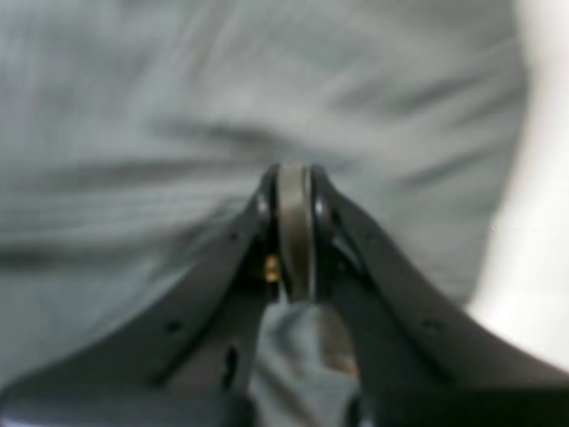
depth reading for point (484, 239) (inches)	6.3
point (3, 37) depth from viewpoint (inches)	6.9
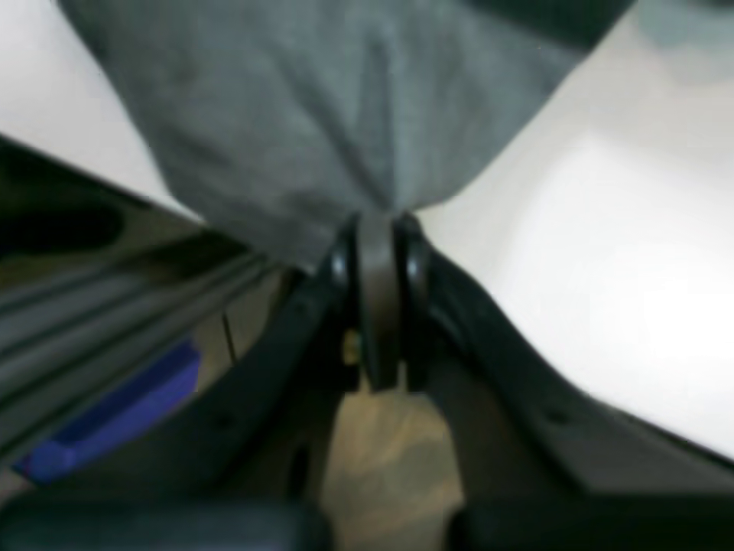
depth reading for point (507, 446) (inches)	2.4
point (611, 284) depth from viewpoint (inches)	5.5
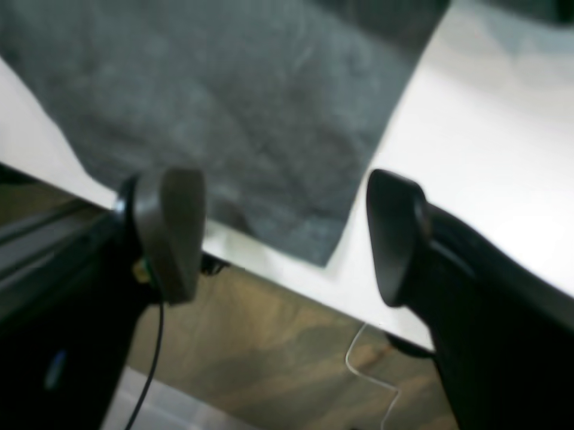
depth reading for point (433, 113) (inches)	4.7
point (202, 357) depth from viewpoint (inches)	43.9
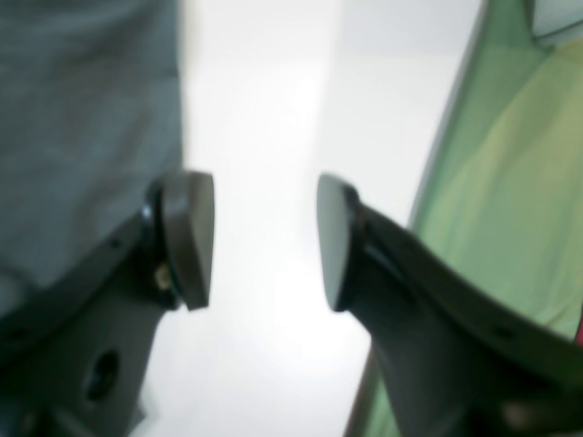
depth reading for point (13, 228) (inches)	6.9
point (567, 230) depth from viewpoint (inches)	12.1
